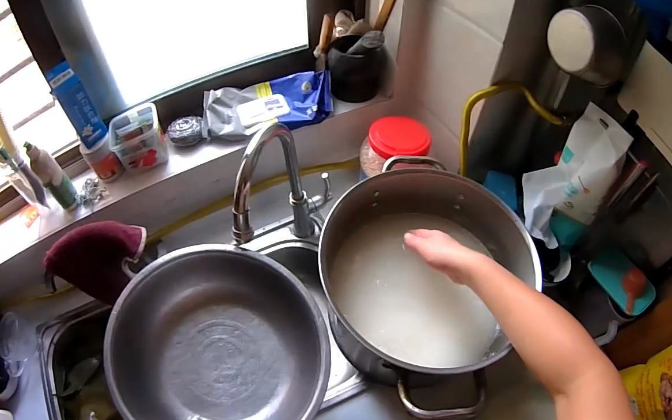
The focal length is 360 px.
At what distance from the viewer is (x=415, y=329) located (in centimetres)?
50.8

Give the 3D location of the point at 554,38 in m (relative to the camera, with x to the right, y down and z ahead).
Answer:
(0.288, -0.228, 0.361)

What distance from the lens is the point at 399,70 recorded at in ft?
2.21

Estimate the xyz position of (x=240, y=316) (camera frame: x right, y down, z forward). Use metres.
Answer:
(-0.137, 0.153, 0.484)

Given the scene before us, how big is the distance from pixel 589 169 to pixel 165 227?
0.79 meters

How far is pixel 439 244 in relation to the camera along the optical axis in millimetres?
456

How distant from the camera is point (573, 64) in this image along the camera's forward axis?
35.1cm

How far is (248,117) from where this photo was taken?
0.65 m

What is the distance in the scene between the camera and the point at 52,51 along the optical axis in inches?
16.44

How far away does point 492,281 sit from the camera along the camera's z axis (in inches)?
14.94

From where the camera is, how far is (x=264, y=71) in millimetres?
694

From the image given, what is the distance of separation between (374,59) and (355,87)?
7.8 cm

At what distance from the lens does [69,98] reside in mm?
447

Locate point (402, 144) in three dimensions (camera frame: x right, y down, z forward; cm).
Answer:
(11.7, -11.6, 61.2)
